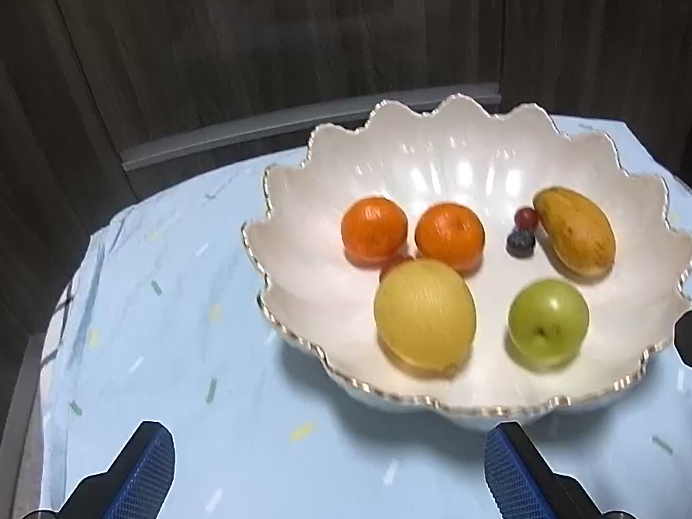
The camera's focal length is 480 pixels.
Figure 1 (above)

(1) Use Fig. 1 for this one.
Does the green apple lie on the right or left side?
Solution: right
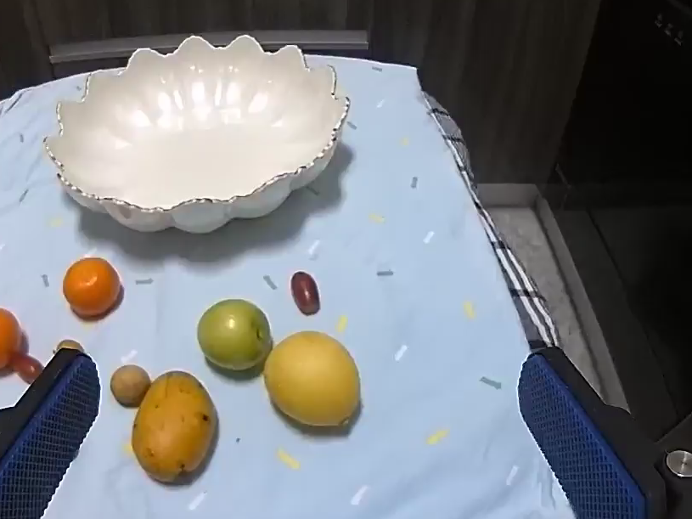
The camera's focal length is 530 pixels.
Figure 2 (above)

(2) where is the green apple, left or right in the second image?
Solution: left
